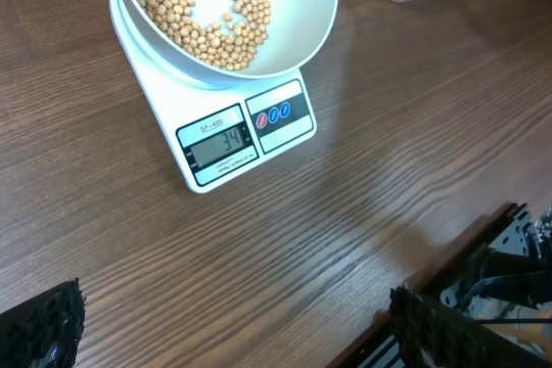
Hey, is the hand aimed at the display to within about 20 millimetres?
No
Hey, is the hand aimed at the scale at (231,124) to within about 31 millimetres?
Yes
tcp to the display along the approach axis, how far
The display: 214 millimetres.
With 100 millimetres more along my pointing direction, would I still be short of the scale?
Yes
